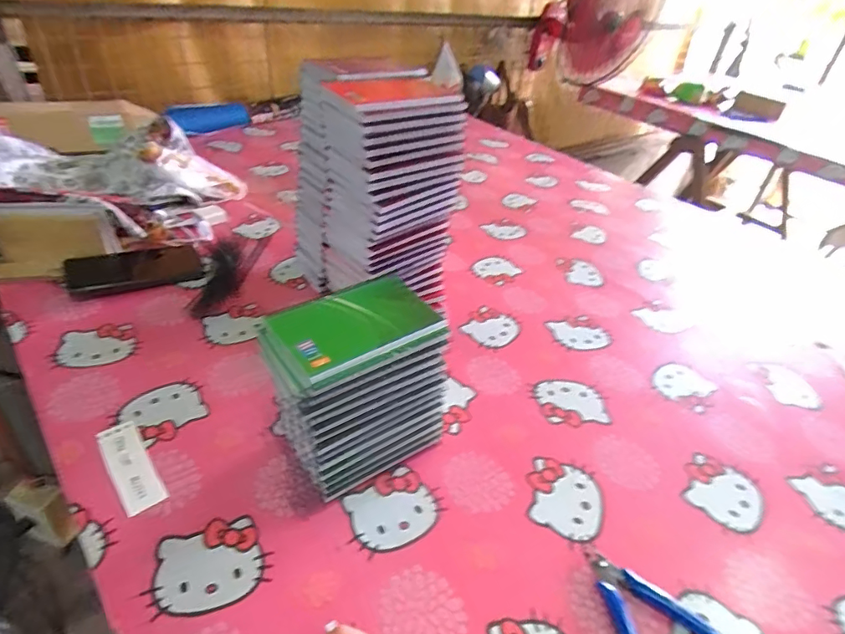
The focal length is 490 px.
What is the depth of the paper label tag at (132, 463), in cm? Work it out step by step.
Edges: (110, 427), (149, 508)
True size ≈ 8.4 cm
Size in pixels = √((149 - 110)² + (508 - 427)²) = 90 px
Distance = focal length · true size / size in pixels = 490 · 8.4 / 90 = 45.7 cm
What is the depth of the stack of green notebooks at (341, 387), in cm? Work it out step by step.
Edges: (335, 292), (394, 466)
True size ≈ 16.8 cm
Size in pixels = √((394 - 335)² + (466 - 292)²) = 184 px
Distance = focal length · true size / size in pixels = 490 · 16.8 / 184 = 44.7 cm
